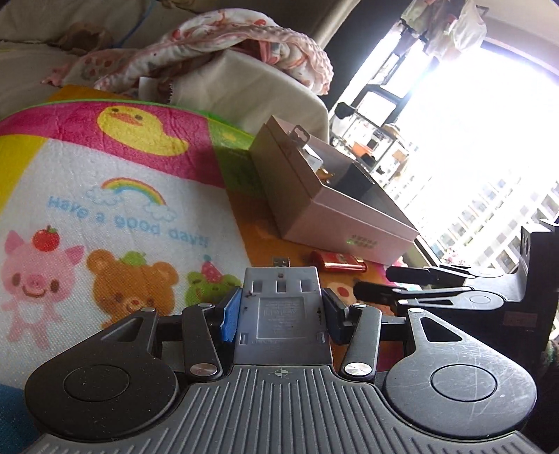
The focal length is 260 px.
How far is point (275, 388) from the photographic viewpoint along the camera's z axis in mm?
56

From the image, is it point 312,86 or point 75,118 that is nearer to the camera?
point 75,118

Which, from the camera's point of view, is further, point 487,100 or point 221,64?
point 487,100

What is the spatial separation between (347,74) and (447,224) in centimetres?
175.0

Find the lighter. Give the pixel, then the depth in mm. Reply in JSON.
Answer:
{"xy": [337, 262], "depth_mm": 262}

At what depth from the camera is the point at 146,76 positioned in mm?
381

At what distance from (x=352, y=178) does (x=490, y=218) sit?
2151 mm

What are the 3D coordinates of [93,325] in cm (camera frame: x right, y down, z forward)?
(-9.1, 4.6, 9.7)

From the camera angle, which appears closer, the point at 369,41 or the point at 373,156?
the point at 369,41

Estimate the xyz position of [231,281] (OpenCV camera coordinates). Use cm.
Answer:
(-3.5, 3.6, 18.1)

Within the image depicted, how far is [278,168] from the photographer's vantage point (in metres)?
0.29

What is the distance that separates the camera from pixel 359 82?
296.9 centimetres

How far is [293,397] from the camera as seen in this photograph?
52 millimetres

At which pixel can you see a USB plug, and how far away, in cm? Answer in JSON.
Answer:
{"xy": [282, 304], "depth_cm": 12.1}

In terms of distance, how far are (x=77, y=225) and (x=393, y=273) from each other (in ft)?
0.98

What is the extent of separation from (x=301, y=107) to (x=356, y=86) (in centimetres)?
319.5

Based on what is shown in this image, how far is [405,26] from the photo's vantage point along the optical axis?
1.36 m

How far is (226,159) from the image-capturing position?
325 mm

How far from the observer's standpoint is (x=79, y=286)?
0.11 metres
